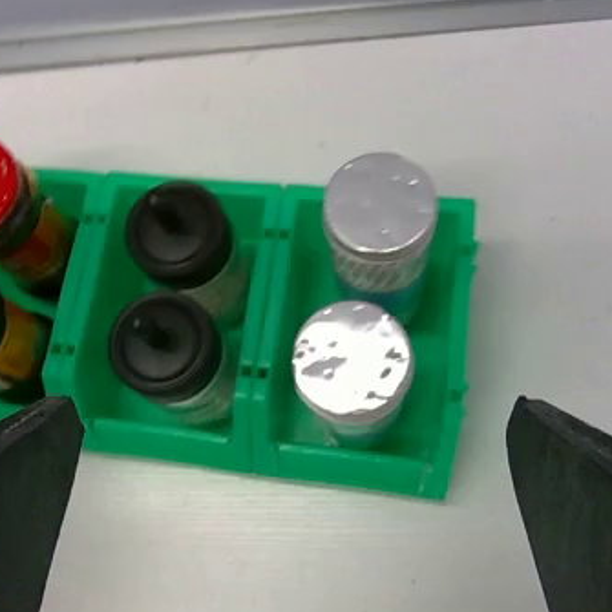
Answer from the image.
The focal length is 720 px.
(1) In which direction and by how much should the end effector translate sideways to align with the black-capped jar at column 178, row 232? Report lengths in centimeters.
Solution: left by 5 cm
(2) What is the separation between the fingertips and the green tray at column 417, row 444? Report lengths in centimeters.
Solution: 24 cm
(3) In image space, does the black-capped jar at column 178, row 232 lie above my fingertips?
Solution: yes
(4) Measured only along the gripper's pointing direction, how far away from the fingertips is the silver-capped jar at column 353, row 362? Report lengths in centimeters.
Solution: 10 cm
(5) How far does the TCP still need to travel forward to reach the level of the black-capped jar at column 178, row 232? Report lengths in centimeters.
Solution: 15 cm
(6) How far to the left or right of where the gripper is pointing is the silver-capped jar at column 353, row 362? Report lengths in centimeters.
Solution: right by 3 cm
